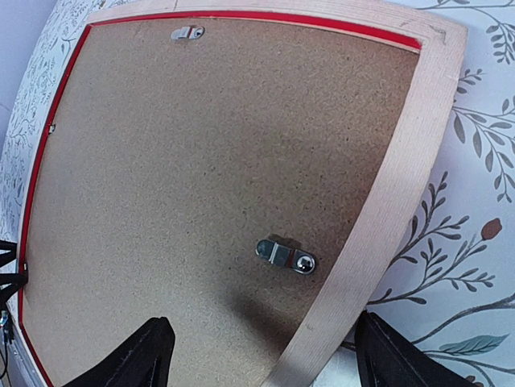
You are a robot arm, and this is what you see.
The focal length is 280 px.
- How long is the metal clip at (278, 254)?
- 0.024 m.
